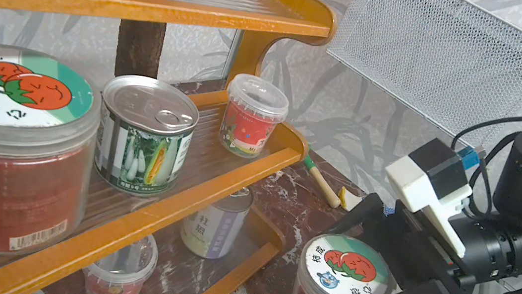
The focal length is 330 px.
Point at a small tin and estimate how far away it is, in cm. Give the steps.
Position in the image: (148, 120)
Endpoints: (123, 190), (158, 80)
Span in pixels = sqrt((158 - 123)^2 + (190 - 80)^2) = 115 px
Actual span ≈ 9.3 cm
Depth = focal length * actual span / span in pixels = 330 * 9.3 / 115 = 26.7 cm
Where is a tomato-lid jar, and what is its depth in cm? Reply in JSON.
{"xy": [6, 108], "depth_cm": 16.2}
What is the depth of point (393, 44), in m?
0.669
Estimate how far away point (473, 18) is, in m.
0.561
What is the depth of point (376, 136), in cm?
79.7
